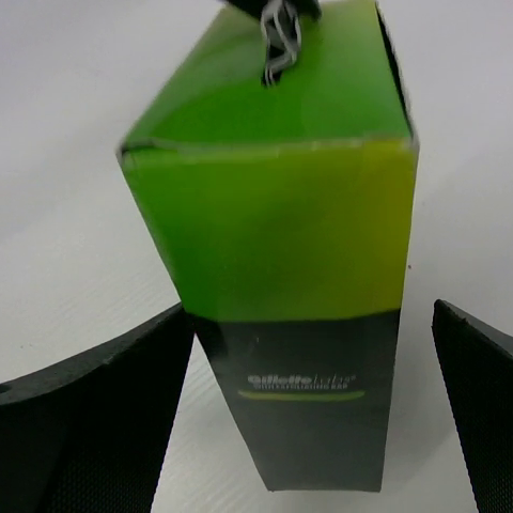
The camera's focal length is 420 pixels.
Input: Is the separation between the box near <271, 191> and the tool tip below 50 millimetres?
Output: No
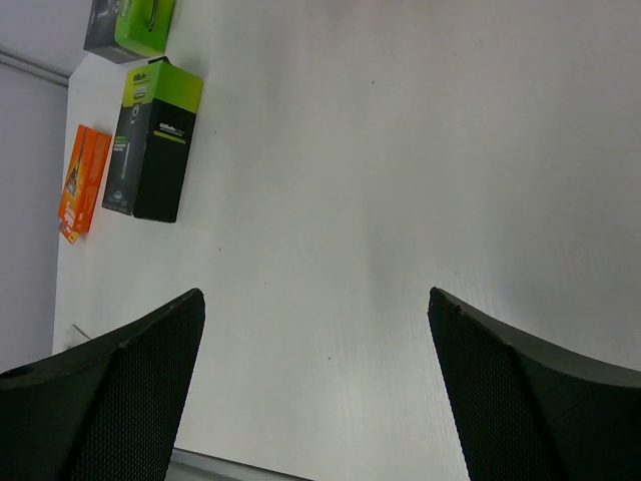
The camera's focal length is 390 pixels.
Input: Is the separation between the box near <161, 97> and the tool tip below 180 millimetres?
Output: No
